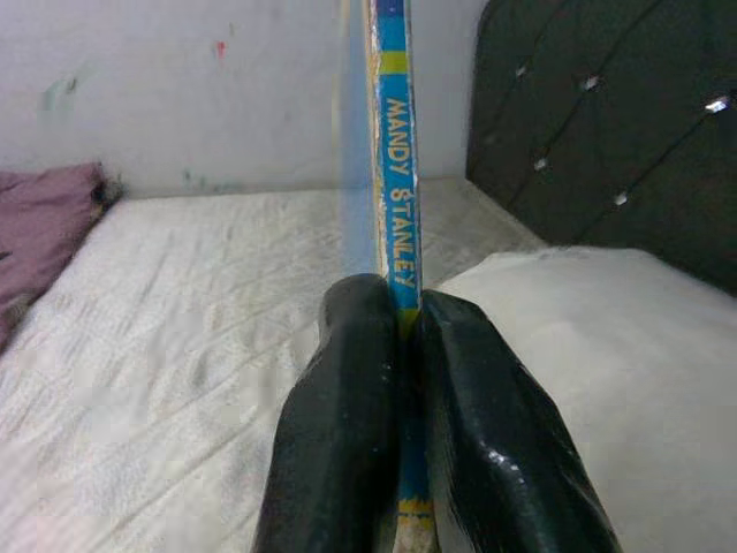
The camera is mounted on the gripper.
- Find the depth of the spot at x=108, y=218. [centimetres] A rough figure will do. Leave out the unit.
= 122
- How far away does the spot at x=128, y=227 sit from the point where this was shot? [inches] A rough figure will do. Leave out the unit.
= 46
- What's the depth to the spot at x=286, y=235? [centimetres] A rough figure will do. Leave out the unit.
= 111
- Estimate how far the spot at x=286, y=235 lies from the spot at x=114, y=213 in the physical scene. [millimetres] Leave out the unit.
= 506
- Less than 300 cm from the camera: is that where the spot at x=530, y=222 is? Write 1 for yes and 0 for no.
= 1
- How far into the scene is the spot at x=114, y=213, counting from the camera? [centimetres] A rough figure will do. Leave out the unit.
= 124
